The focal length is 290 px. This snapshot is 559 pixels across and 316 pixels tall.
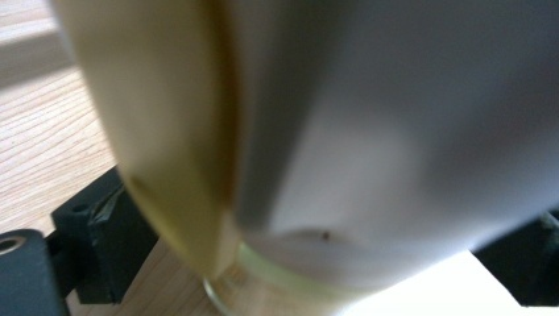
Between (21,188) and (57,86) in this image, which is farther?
(57,86)

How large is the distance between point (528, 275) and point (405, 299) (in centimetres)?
6.2

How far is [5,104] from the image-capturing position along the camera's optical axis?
0.15 m

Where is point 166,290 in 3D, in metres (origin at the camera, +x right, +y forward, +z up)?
(-0.045, 0.112, -0.052)

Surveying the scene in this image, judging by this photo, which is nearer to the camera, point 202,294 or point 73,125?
point 202,294

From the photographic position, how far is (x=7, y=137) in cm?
13.5

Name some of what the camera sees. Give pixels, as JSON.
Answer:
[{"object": "jar", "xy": [369, 132]}]

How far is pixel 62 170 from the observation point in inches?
5.15

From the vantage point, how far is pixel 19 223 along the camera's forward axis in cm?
11.4

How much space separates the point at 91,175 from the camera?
132 mm

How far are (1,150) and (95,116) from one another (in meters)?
0.04

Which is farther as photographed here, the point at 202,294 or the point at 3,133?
the point at 3,133

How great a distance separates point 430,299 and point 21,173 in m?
0.19

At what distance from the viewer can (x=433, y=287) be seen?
0.12m

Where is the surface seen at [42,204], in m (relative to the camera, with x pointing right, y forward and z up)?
(-0.100, 0.120, -0.020)

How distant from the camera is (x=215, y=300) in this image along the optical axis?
9.8 centimetres

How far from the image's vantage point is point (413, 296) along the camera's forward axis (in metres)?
0.12

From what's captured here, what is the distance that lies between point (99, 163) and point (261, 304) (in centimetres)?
10.0
